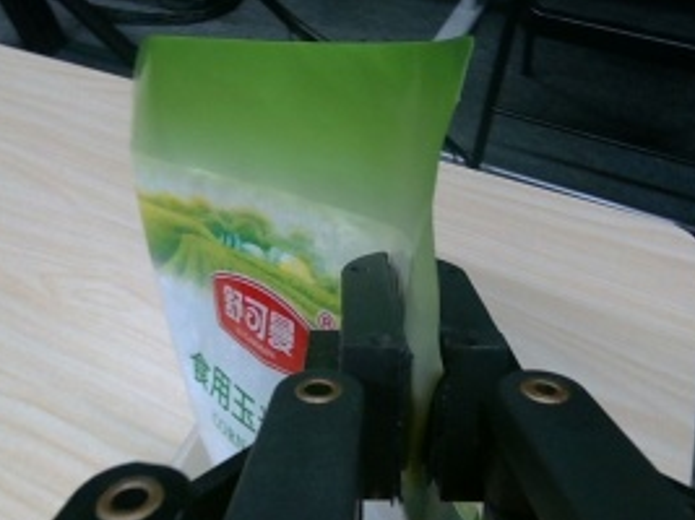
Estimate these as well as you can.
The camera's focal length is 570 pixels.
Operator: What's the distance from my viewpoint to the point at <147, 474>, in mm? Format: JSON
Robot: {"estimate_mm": 61}
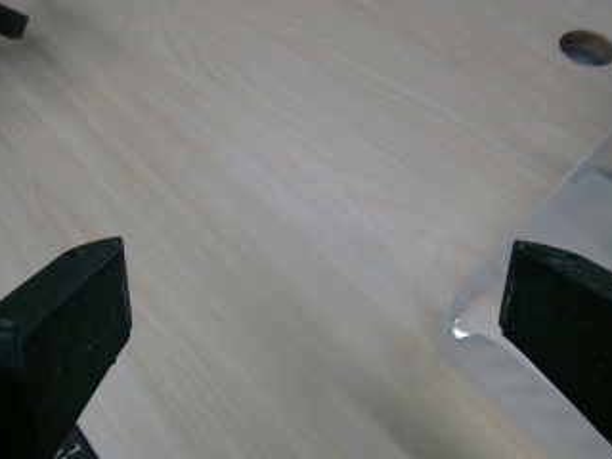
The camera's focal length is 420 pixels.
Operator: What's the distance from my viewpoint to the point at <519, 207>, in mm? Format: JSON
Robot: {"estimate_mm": 321}
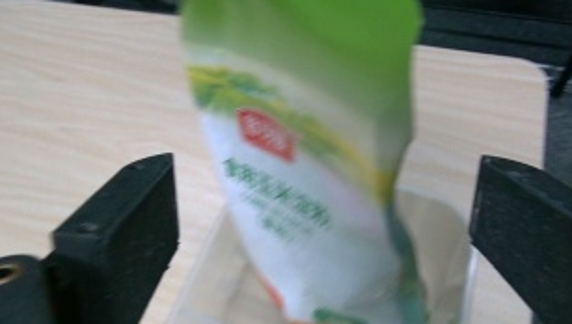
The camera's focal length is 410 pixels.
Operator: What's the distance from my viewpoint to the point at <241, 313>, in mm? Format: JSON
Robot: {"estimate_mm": 277}
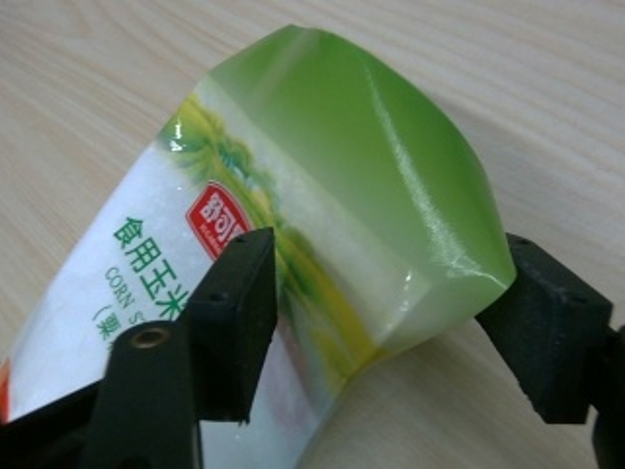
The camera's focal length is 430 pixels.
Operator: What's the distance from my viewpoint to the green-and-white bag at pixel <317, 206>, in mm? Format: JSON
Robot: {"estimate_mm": 93}
